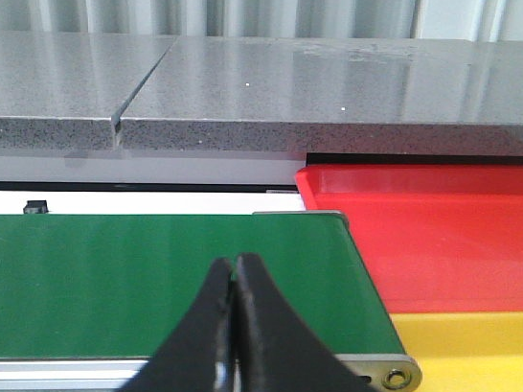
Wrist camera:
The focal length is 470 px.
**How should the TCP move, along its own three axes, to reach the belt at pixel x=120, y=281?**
Left 7.2 cm / down 10.2 cm / forward 15.6 cm

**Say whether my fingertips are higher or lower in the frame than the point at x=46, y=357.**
Higher

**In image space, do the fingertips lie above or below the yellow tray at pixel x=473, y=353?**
Above

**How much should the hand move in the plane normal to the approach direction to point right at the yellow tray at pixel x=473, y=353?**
Right 16.4 cm / down 16.4 cm

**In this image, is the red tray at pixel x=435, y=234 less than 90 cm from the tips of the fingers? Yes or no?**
Yes

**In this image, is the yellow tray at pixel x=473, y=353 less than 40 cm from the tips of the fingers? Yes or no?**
Yes

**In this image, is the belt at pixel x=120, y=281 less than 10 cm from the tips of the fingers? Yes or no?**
No

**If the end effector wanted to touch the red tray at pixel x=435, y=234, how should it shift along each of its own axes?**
Right 20.6 cm / down 16.3 cm / forward 32.4 cm

